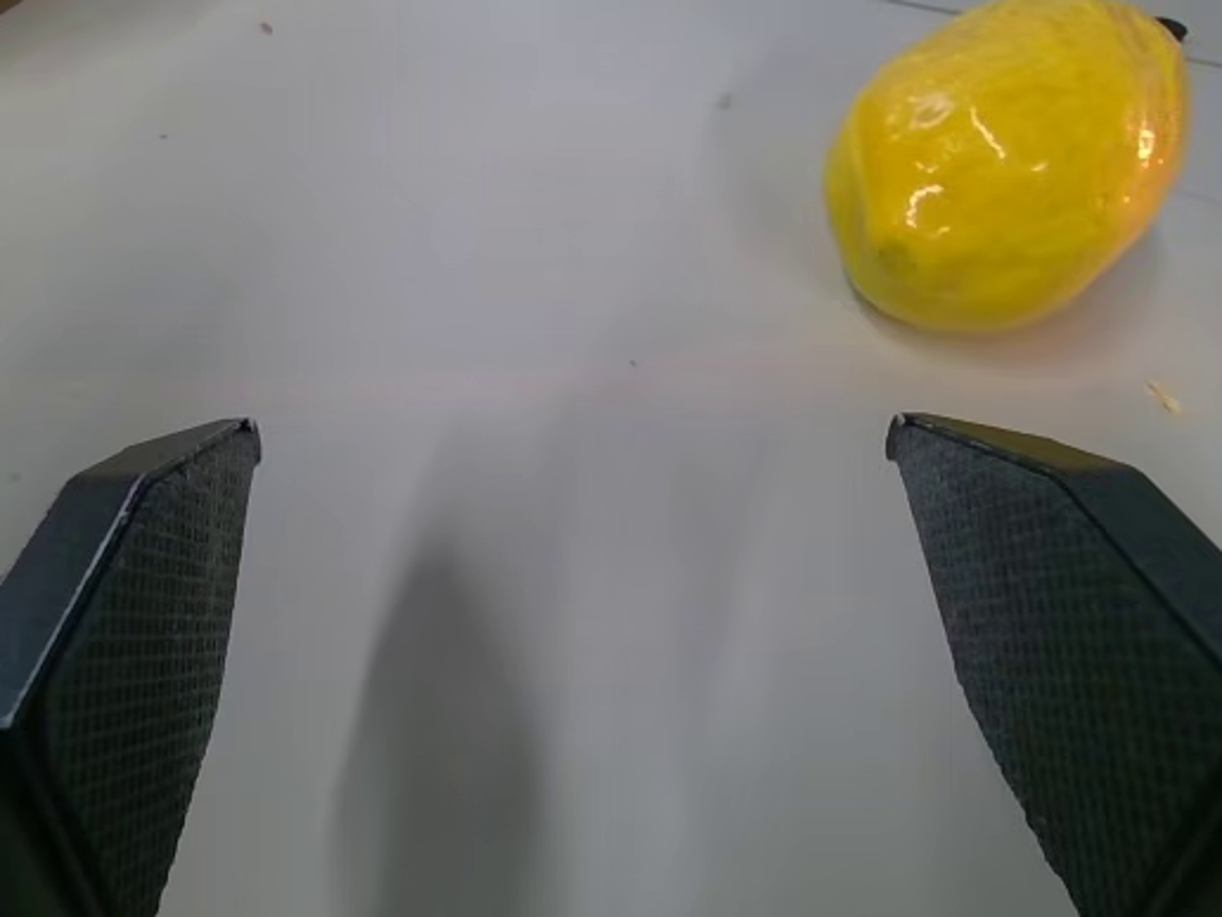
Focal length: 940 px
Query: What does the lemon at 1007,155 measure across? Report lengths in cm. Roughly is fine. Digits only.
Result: 5
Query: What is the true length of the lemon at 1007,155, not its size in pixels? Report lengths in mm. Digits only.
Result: 74
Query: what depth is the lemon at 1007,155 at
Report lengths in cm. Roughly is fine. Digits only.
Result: 15
